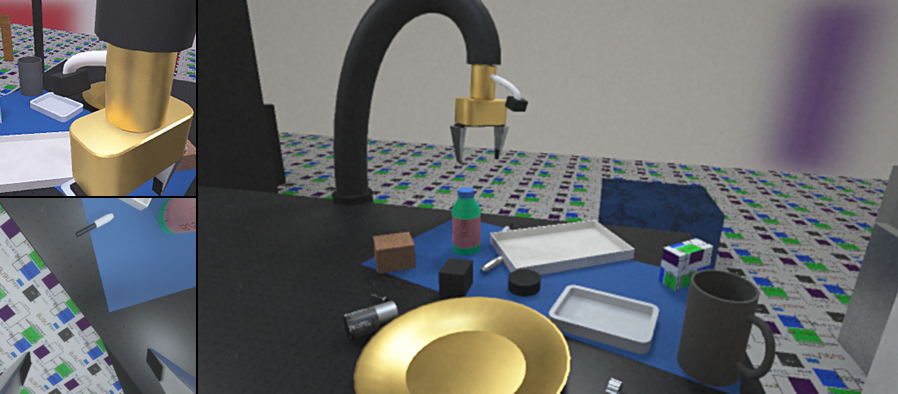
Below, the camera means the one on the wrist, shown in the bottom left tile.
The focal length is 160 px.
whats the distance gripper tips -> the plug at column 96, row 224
The distance from the fingertips to the plug at column 96, row 224 is 17.0 cm.

